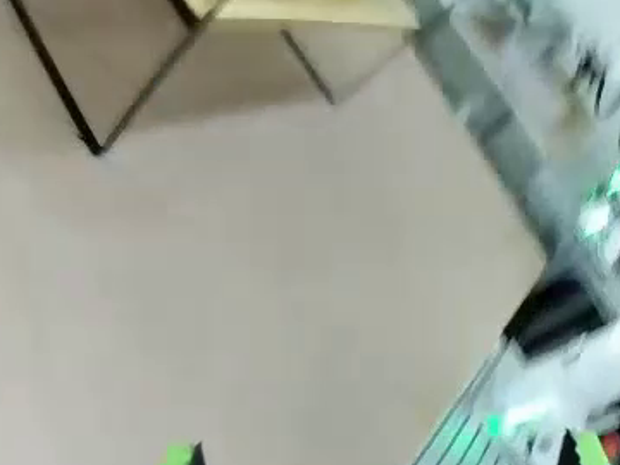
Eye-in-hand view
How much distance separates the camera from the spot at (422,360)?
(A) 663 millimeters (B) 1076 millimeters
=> (A)
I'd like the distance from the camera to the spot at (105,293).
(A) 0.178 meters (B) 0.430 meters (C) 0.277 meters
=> (B)
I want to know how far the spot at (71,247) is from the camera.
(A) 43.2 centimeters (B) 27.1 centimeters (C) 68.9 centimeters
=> (A)
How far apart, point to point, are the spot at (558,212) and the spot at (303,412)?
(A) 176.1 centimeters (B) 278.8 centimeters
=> (A)
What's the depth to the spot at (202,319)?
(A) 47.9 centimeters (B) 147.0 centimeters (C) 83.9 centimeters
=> (A)
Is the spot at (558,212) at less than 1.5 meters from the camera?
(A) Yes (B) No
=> (B)
